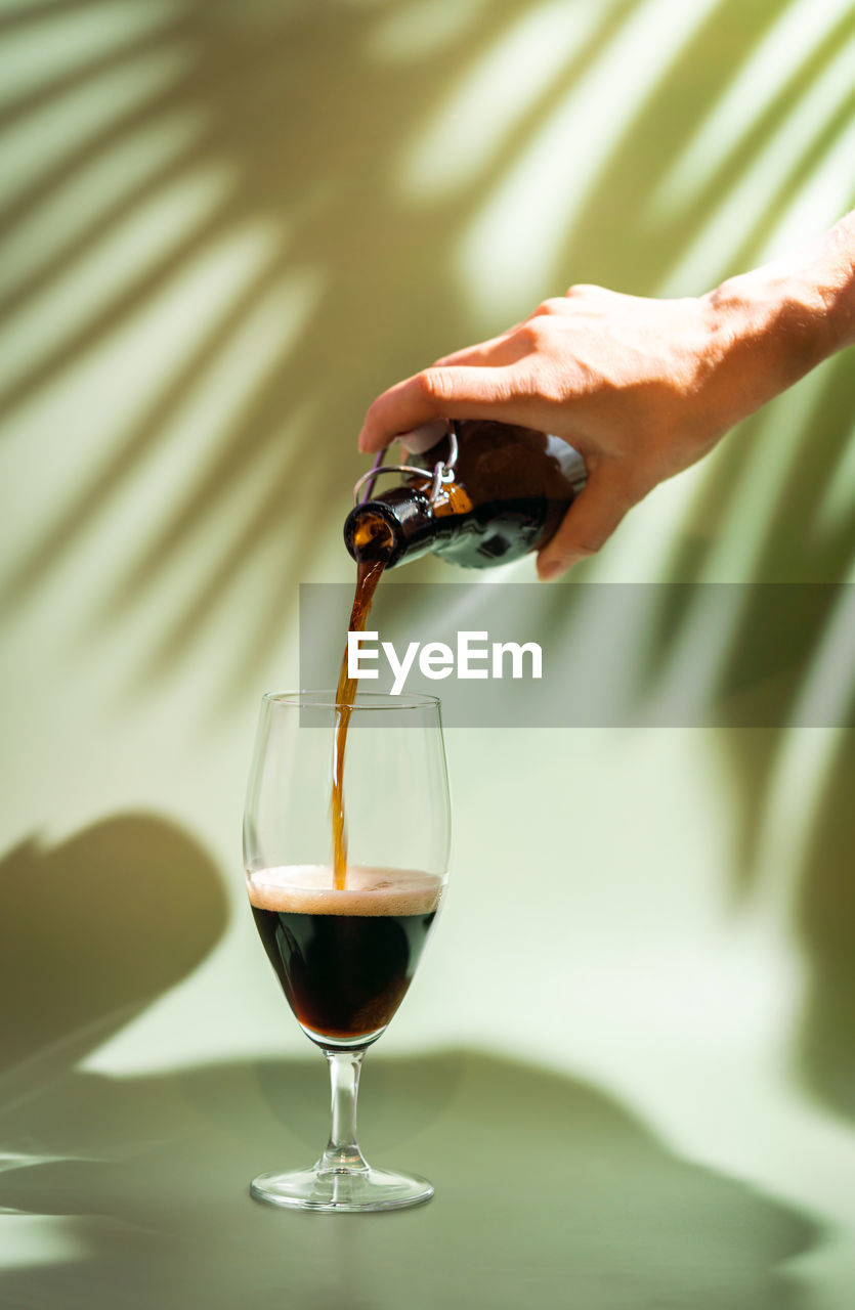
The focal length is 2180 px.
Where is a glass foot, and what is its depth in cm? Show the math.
Pixel: (341, 1189)
Edges: (249, 1188), (433, 1191)
Apparent span = sqrt((433 - 249)^2 + (1191 - 1188)^2) = 184 px
Physical span ≈ 6.5 cm
Depth = focal length * physical span / apparent span = 2180 * 6.5 / 184 = 77.0 cm
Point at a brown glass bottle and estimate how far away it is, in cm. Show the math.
Pixel: (473, 499)
Edges: (345, 541), (584, 466)
Apparent span = sqrt((584 - 345)^2 + (541 - 466)^2) = 250 px
Physical span ≈ 10.0 cm
Depth = focal length * physical span / apparent span = 2180 * 10.0 / 250 = 87.2 cm
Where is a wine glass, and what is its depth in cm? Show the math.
Pixel: (350, 920)
Edges: (339, 1207), (358, 696)
Apparent span = sqrt((358 - 339)^2 + (1207 - 696)^2) = 511 px
Physical span ≈ 17.7 cm
Depth = focal length * physical span / apparent span = 2180 * 17.7 / 511 = 75.5 cm
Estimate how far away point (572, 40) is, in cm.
106.3
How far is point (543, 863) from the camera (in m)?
1.038
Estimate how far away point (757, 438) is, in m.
1.061
